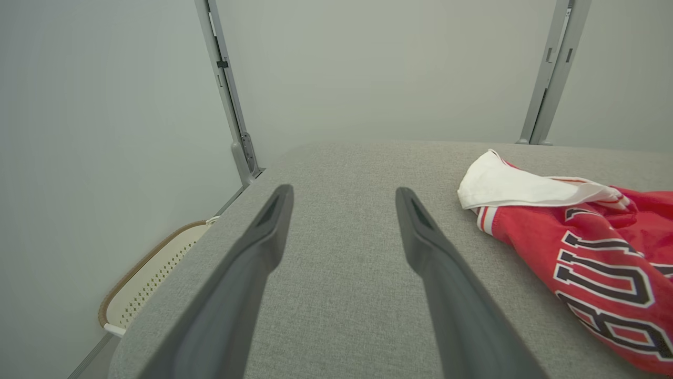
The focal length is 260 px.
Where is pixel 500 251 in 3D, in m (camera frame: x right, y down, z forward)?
(0.164, 0.069, 0.251)

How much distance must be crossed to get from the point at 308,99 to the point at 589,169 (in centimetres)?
75.1

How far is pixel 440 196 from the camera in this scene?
331mm

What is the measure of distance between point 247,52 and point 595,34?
3.254 feet

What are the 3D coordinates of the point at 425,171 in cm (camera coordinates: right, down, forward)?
(13.7, -1.5, 38.9)

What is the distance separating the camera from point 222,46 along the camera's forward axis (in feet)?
2.789

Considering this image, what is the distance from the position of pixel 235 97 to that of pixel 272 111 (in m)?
0.144

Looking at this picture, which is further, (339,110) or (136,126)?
(339,110)

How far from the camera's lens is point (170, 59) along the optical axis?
611 mm

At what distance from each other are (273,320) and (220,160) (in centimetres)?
70.2

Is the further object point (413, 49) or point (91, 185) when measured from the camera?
point (413, 49)

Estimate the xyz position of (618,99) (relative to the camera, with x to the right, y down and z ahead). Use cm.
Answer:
(79.5, -23.1, 67.5)

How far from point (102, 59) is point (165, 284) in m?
0.461

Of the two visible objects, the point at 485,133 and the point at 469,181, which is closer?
the point at 469,181

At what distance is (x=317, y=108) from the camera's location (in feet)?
2.938

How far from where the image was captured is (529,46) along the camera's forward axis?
0.672m

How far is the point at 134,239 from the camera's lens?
54.3cm

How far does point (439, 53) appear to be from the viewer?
732mm

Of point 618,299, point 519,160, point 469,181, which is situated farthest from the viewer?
point 519,160

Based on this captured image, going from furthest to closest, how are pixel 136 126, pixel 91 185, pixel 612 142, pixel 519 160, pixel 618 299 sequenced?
1. pixel 612 142
2. pixel 136 126
3. pixel 91 185
4. pixel 519 160
5. pixel 618 299

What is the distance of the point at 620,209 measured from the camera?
0.707 feet

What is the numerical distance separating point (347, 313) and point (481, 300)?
0.595 feet

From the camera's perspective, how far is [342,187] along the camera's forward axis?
37.6 centimetres
